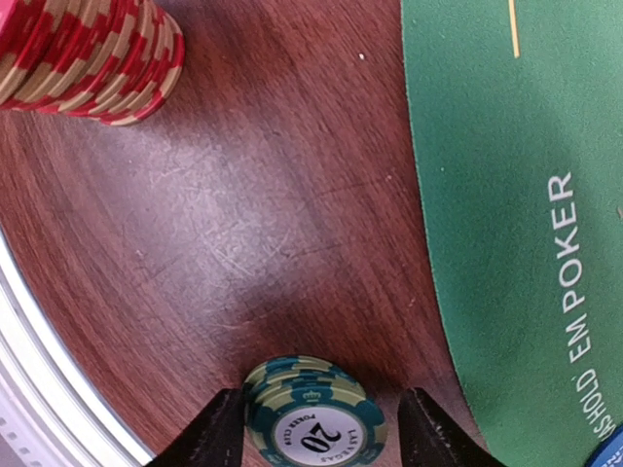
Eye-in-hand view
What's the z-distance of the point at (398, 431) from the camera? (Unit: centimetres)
Looks like 10.0 cm.
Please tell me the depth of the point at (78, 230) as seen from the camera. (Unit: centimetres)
9.3 cm or so.
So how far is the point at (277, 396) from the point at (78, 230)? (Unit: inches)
Just about 3.3 in.
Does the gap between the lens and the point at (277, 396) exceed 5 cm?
yes
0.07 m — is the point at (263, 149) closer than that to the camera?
no
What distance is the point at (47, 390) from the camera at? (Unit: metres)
Depth: 0.105 m.
